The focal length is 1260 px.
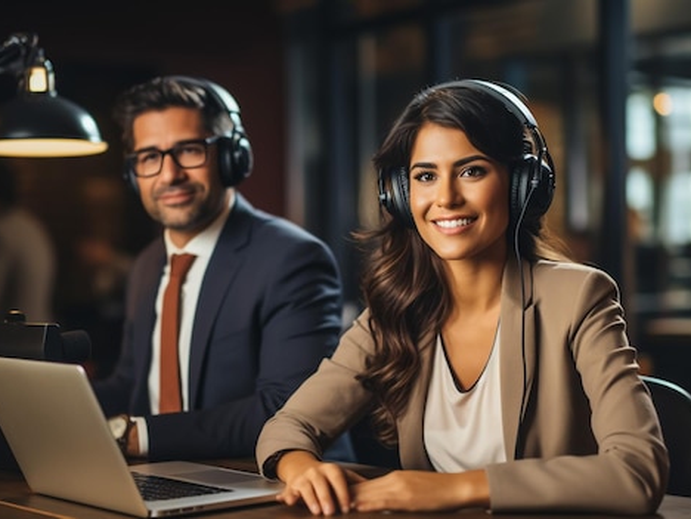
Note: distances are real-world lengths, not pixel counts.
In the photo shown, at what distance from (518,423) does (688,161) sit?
7904 millimetres

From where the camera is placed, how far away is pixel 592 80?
31.0 feet

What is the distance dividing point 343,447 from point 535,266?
83cm

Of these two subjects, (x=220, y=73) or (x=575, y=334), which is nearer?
(x=575, y=334)

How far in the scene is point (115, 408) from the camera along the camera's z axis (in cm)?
313

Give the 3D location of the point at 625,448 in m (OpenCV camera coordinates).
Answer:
(0.42, 0.28, 1.88)

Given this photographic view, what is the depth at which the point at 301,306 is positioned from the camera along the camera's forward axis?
9.31ft

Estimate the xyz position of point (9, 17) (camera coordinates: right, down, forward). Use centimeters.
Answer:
(-186, -134, 703)

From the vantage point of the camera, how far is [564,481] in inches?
71.4

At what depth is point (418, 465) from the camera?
2.29m

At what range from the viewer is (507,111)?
220cm

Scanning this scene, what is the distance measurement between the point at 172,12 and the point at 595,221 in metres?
3.23

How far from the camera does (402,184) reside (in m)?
2.26

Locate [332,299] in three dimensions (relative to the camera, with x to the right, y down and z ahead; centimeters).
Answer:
(-3, 9, 291)

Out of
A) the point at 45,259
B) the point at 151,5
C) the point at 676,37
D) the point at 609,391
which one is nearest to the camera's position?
the point at 609,391

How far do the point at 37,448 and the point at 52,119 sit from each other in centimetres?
99

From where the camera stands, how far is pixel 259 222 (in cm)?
303

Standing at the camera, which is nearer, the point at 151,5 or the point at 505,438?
the point at 505,438

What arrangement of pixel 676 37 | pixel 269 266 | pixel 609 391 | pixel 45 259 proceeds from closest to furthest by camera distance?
pixel 609 391, pixel 269 266, pixel 45 259, pixel 676 37

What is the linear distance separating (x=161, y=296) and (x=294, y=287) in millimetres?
394

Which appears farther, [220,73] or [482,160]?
[220,73]

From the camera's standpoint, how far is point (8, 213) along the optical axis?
6007mm

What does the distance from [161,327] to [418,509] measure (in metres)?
1.27
